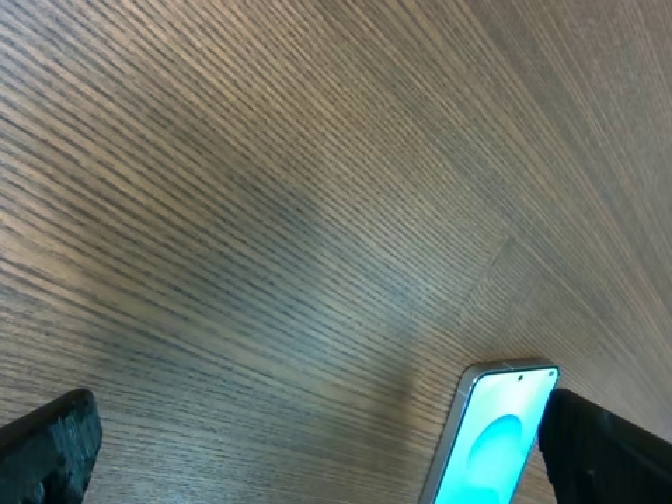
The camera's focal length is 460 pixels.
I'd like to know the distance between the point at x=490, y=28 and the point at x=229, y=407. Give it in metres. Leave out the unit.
0.156

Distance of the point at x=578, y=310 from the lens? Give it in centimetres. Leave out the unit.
25.2

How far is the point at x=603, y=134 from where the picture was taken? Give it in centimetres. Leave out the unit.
21.5

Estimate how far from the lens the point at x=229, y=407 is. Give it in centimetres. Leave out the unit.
14.6

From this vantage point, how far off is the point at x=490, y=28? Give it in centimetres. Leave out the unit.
15.9

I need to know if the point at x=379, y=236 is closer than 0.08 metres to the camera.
no

